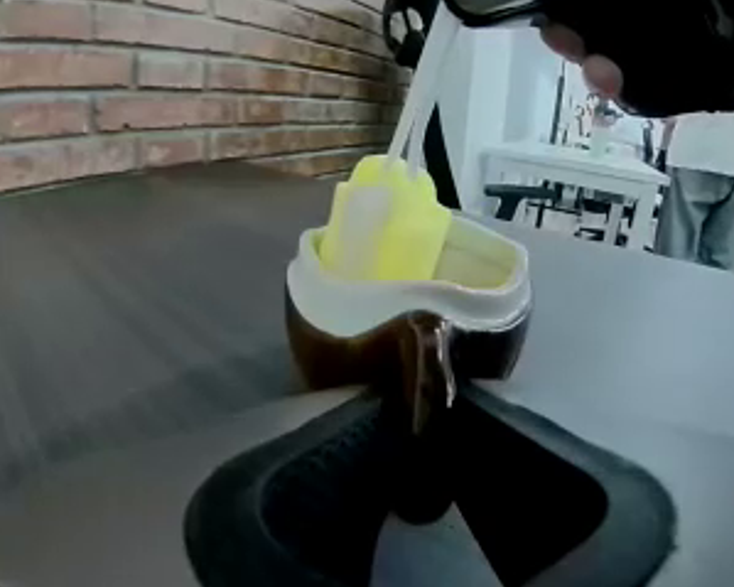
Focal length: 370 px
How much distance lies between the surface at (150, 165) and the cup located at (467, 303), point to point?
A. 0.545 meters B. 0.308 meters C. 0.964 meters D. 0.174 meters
A. 0.545 meters
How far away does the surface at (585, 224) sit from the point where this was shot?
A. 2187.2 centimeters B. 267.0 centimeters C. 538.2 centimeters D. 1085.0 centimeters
B. 267.0 centimeters
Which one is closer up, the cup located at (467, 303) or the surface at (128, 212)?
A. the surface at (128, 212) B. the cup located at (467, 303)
B. the cup located at (467, 303)
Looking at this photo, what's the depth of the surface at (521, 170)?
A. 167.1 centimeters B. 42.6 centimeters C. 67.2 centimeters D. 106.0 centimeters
D. 106.0 centimeters
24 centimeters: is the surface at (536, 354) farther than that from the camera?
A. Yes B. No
B. No
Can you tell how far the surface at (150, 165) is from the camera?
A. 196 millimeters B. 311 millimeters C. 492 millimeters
C. 492 millimeters
